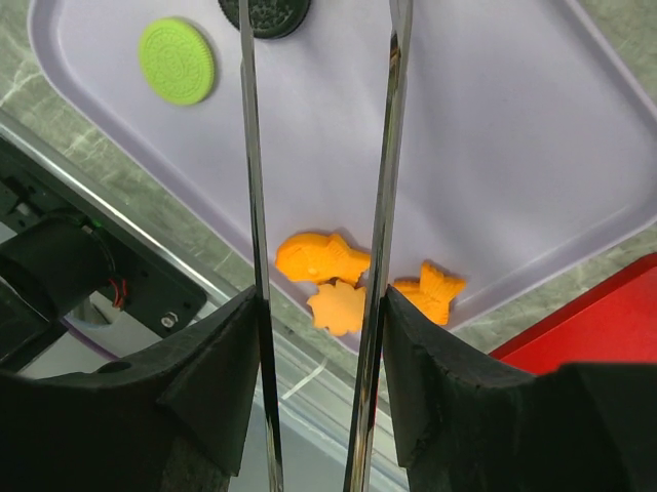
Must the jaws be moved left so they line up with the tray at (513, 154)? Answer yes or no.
no
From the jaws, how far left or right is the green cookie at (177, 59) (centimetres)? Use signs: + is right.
-8.2
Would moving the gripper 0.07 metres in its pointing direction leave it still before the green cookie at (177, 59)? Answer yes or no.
yes
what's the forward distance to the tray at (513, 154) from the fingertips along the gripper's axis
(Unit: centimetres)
8.6
